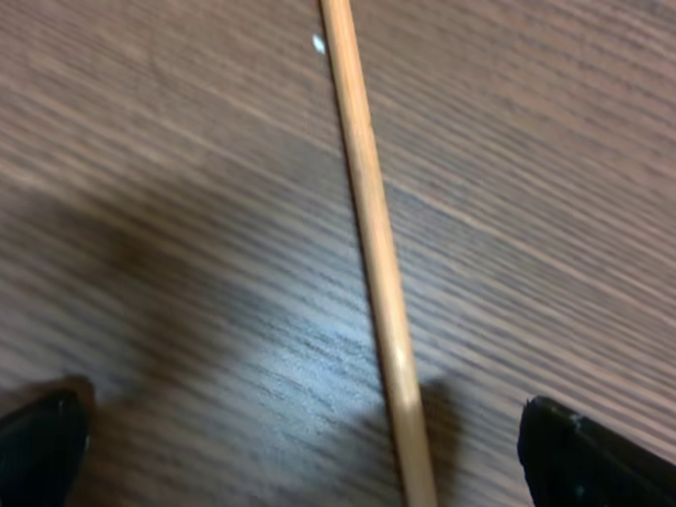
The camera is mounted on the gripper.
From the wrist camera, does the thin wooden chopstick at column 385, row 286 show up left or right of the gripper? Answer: right
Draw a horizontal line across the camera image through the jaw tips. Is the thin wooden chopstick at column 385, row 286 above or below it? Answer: above
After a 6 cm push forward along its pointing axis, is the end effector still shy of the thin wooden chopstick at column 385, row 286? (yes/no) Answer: no
